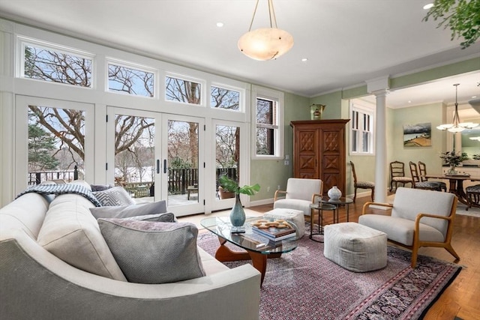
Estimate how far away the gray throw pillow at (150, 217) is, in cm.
139.6
